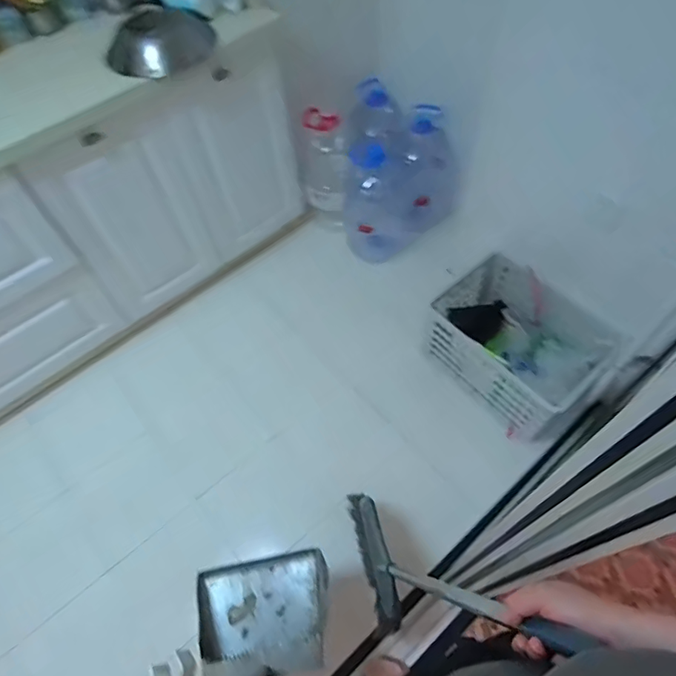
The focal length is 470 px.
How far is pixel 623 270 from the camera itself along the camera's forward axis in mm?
1439

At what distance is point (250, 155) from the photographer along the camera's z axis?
157.0cm

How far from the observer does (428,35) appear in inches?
65.33

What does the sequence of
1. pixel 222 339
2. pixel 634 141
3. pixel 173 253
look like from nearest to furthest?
pixel 634 141
pixel 173 253
pixel 222 339

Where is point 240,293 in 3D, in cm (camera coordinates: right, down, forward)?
(-41.5, -18.8, 201.8)

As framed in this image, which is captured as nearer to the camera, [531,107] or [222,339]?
[531,107]

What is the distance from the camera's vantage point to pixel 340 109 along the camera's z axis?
6.719 feet

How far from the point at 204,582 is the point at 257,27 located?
1489 millimetres

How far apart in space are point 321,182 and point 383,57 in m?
0.569

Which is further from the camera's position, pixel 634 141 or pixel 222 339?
pixel 222 339

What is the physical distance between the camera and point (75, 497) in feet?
5.200

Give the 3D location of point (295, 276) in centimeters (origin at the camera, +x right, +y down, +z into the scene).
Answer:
(-18.4, -26.7, 205.0)

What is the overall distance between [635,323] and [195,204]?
1462 millimetres

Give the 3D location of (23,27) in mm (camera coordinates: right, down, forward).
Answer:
(-872, -862, 1315)

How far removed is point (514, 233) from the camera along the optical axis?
1651 millimetres

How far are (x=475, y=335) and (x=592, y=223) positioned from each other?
476 millimetres

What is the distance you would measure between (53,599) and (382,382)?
1.204m

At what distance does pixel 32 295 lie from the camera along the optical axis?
4.620 feet

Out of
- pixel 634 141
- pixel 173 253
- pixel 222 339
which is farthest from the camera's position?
pixel 222 339

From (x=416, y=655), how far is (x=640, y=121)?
138.0 centimetres

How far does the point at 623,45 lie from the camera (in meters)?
1.100

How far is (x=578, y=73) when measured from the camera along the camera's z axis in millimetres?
1253

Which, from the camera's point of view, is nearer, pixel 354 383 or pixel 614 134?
pixel 614 134
